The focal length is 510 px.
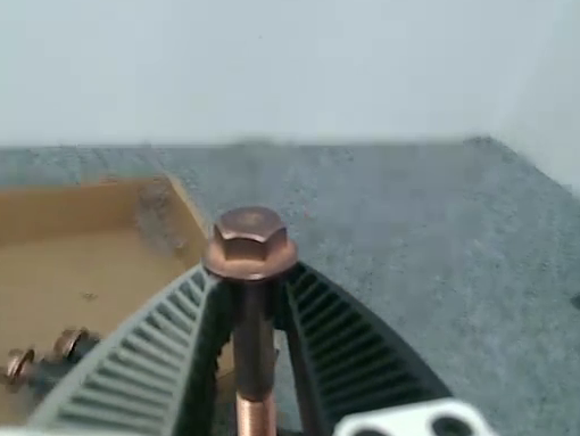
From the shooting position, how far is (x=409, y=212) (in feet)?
1.576

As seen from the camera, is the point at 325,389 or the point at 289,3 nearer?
the point at 325,389

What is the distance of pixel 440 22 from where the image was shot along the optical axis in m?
0.523

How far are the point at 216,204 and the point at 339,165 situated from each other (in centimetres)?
16.2

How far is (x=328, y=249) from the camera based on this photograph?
39.8cm

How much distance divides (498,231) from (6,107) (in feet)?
1.427

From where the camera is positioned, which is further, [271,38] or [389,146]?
[389,146]

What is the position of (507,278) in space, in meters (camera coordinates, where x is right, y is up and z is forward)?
(0.182, -0.050, 0.430)

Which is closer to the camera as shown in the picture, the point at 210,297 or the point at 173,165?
the point at 210,297

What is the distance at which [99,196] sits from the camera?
31.9 cm

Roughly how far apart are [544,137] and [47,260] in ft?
1.871

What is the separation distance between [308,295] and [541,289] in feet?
1.288

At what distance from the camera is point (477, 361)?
1.114 ft

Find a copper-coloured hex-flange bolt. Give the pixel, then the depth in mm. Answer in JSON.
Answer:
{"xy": [251, 244], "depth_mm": 101}

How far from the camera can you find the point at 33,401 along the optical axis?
0.783ft

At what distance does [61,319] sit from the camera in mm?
280

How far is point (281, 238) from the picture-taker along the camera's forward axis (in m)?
0.105

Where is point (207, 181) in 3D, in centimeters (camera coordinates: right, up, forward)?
(-7.0, 3.1, 43.4)
